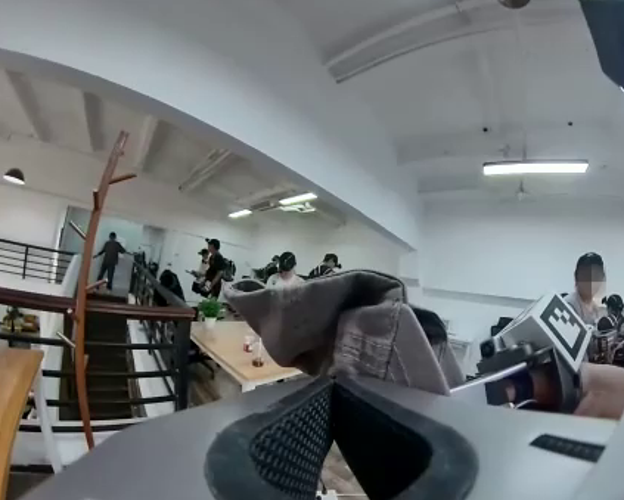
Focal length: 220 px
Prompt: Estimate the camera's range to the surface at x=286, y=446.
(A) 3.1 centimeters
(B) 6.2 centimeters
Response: B

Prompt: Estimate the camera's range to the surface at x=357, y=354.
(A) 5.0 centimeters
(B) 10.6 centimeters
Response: B

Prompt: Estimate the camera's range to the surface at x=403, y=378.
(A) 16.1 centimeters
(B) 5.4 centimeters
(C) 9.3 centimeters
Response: C

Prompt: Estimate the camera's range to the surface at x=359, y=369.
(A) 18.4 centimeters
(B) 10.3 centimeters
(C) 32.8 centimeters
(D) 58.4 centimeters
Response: B

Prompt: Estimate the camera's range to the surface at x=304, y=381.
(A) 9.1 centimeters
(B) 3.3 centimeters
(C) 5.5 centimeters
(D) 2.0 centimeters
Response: A

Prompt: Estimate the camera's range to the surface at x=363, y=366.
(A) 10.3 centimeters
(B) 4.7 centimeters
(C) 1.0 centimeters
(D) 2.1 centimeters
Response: A

